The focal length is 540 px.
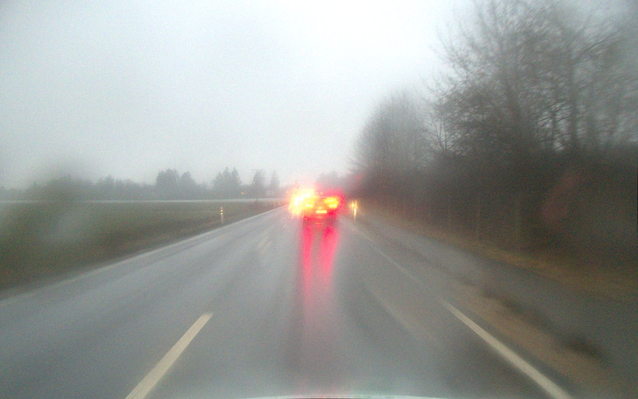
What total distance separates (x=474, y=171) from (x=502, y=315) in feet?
75.6

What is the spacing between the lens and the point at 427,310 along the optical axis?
7297 mm

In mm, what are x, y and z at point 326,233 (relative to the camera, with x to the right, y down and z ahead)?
(83, 1625, 24477)

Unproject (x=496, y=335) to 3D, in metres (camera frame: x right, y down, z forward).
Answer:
(1.97, 1.51, 6.12)

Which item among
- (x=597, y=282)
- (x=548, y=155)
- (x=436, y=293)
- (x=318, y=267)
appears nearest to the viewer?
(x=436, y=293)

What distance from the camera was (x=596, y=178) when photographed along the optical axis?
17.2m

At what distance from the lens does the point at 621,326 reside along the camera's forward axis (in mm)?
7413

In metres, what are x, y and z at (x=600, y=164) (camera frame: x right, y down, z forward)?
(9.84, -1.06, 19.11)

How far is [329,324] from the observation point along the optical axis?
21.8 ft

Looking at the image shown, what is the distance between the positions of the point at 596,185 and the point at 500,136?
143 inches

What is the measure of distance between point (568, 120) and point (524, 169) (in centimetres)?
234

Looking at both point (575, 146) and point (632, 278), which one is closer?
point (632, 278)

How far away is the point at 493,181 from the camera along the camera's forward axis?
913 inches

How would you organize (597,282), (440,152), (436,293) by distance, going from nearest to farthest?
(436,293) → (597,282) → (440,152)

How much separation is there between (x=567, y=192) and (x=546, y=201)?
495 cm

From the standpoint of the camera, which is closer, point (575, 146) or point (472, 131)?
point (575, 146)

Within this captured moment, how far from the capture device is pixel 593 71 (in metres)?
16.9

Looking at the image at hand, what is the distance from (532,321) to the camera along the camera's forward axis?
290 inches

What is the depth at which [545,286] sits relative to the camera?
418 inches

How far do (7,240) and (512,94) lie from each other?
84.7 feet

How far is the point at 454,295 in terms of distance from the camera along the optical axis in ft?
29.8

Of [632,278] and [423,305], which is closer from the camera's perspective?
[423,305]

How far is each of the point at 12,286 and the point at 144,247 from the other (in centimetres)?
833
